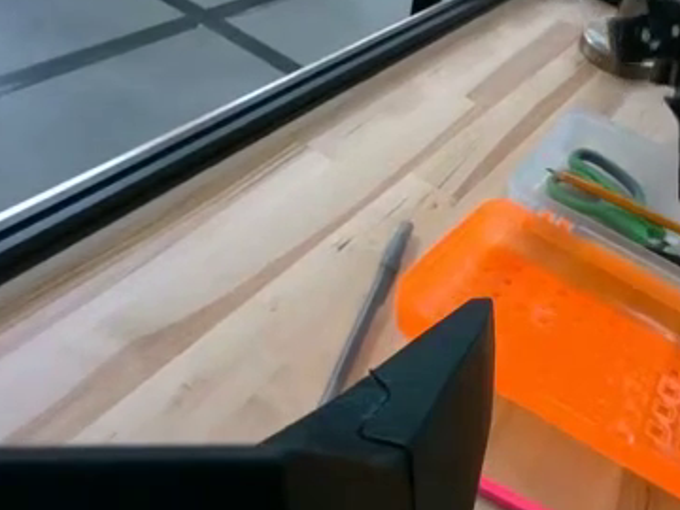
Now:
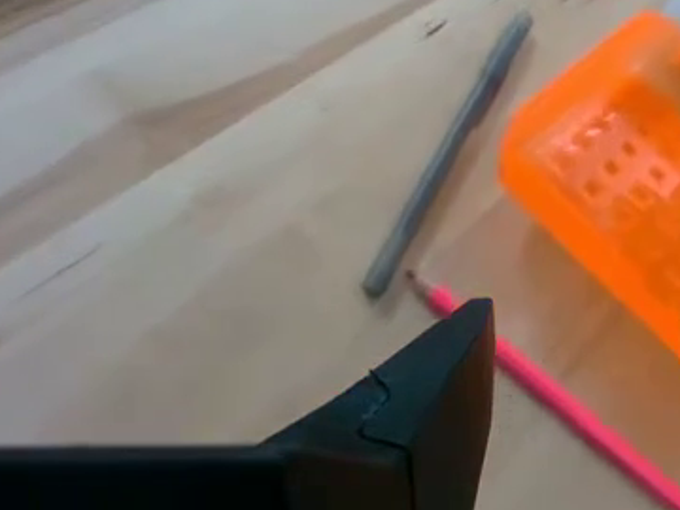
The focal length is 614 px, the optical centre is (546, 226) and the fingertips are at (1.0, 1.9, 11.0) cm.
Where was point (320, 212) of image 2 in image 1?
[275, 381]
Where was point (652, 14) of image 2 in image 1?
[494, 201]
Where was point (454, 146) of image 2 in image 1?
[367, 318]
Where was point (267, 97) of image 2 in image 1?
[229, 310]
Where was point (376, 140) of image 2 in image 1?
[310, 325]
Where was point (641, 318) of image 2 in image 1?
[529, 409]
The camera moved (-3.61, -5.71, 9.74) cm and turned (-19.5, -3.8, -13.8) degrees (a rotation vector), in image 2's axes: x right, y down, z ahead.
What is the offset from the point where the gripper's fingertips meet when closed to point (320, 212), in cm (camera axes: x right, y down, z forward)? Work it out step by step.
Match in image 1: (275, 381)
Lens distortion: small
With the camera's turn undone = (275, 381) rotated by (19.5, 3.8, 13.8) degrees = (321, 108)
Parallax in y = 108 - 212 = -104 px
Pixels from centre = 108 - 226 = -118 px
Depth = (focal length * move down - pixels from centre * move ahead) / parallax = (614 * (-5.71) - (-118) * 9.74) / (-104) = (-3505.94 - (-1149.32)) / (-104) = -2356.62 / (-104) = 22.7 cm
Right of the camera = (x - centre x) * depth / focal length = (320 - 546) * 22.7 / 614 = -8.4 cm
Down from the camera = (y - centre y) * depth / focal length = (212 - 226) * 22.7 / 614 = -0.5 cm
From the fingertips = (right, down, depth) - fingertips = (-8.4, -0.5, 22.7) - (1.0, 1.9, 11.0) = (-9.4, -2.4, 11.7) cm
Is that point where the fingertips would close? no
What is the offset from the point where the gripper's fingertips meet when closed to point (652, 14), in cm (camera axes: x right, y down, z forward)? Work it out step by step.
Match in image 1: (494, 201)
Lens distortion: small
With the camera's turn undone = (494, 201) rotated by (19.5, 3.8, 13.8) degrees = (567, -25)
Parallax in x = 567 - 652 = -85 px
Pixels from centre = 567 - 546 = 21 px
Depth = (focal length * move right - pixels from centre * move ahead) / parallax = (614 * (-3.61) - 21 * 9.74) / (-85) = (-2216.54 - 204.54) / (-85) = -2421.08 / (-85) = 28.5 cm
Right of the camera = (x - centre x) * depth / focal length = (652 - 546) * 28.5 / 614 = 4.9 cm
Down from the camera = (y - centre y) * depth / focal length = (14 - 226) * 28.5 / 614 = -9.8 cm
From the fingertips = (right, down, depth) - fingertips = (4.9, -9.8, 28.5) - (1.0, 1.9, 11.0) = (3.9, -11.7, 17.5) cm
Is that point where the fingertips would close? no
